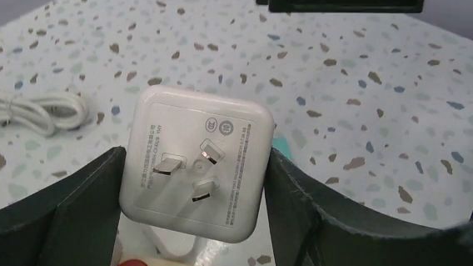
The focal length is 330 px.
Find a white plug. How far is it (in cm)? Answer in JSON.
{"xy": [198, 152], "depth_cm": 12.7}
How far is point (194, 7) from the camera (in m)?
0.59
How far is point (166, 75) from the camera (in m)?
0.48
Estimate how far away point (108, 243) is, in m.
0.12
